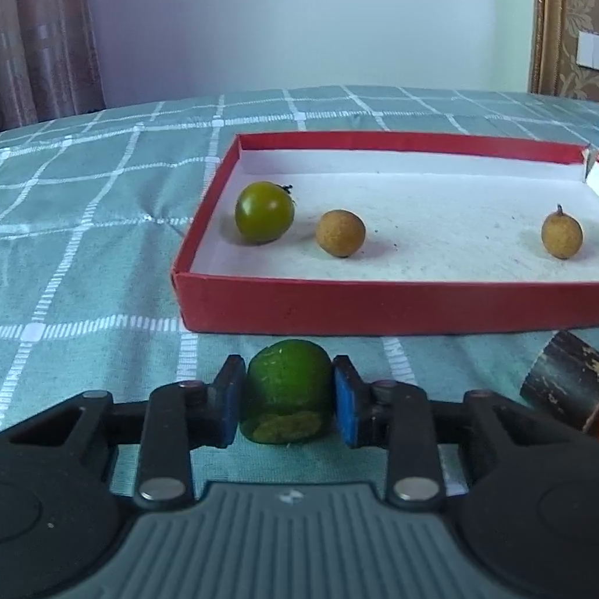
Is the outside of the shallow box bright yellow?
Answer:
No, it's red.
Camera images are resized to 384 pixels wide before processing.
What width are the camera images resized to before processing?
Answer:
They are resized to 384 pixels wide.
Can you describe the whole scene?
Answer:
A dark gripper holds a green, round-looking item above a blue-green cloth with white checks. Behind it is a shallow red box with a white inside, holding a green fruit and two small brown round fruits. A dark cylindrical piece lies on the right, and a curtain and pale wall are in the background.
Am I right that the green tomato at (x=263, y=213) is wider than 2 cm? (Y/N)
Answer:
Y
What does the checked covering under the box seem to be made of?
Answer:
It seems to be made of woven fabric.
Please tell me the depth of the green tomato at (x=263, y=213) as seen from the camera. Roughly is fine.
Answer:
approximately 24 cm
